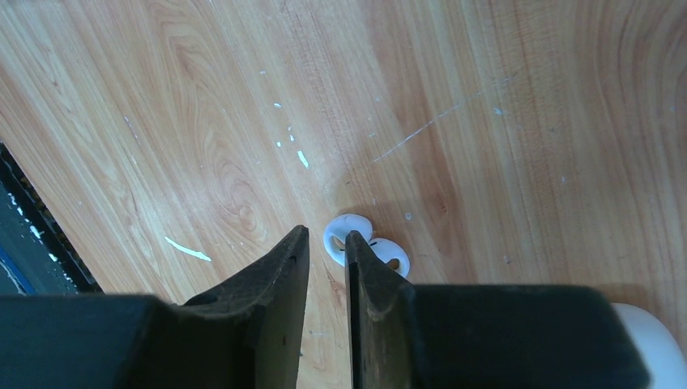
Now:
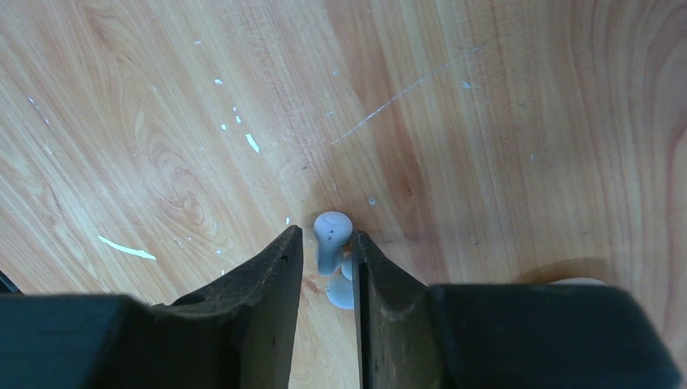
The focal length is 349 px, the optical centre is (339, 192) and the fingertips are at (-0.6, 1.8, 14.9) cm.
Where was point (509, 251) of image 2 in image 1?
[541, 271]
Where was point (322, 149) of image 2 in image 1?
[363, 166]
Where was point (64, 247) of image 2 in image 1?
[136, 245]
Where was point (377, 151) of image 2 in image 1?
[414, 169]
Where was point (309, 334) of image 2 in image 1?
[341, 334]
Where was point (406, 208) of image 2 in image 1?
[440, 224]
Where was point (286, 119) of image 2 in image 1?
[333, 139]
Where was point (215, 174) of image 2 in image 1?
[268, 186]
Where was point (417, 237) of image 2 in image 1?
[450, 253]
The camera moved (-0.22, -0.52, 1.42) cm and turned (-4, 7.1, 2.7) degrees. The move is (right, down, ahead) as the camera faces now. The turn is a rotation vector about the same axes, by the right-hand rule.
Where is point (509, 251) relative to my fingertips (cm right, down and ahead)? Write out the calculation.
Same point in image 1: (541, 271)
Lens distortion: small
Corrected for the turn = (541, 271) rotated by (4, -7.1, -2.7) degrees = (488, 234)
Parallax in x = 488 - 509 = -21 px
Pixels from centre = 488 - 339 = 149 px
Depth = (focal length * move right - pixels from centre * move ahead) / parallax = (349 * (-0.22) - 149 * 1.42) / (-21) = (-76.78 - 211.58) / (-21) = -288.36 / (-21) = 13.7 cm
Right of the camera = (x - centre x) * depth / focal length = (509 - 339) * 13.7 / 349 = 6.7 cm
Down from the camera = (y - centre y) * depth / focal length = (251 - 192) * 13.7 / 349 = 2.3 cm
Offset = (right, down, depth) - fingertips = (6.7, 2.3, 13.7) - (-0.6, 1.8, 14.9) = (7.3, 0.5, -1.2) cm
Between the fingers? no
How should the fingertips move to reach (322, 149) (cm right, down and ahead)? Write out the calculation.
Same point in image 1: (363, 166)
Lens distortion: small
Corrected for the turn = (363, 166) rotated by (4, -7.1, -2.7) degrees = (318, 141)
Parallax in y = 141 - 149 = -8 px, too small to triangulate
Depth: about 13.7 cm
Right of the camera = (x - centre x) * depth / focal length = (322 - 339) * 13.7 / 349 = -0.7 cm
Down from the camera = (y - centre y) * depth / focal length = (149 - 192) * 13.7 / 349 = -1.7 cm
Offset = (right, down, depth) - fingertips = (-0.7, -1.7, 13.7) - (-0.6, 1.8, 14.9) = (-0.1, -3.5, -1.2) cm
Between the fingers? no
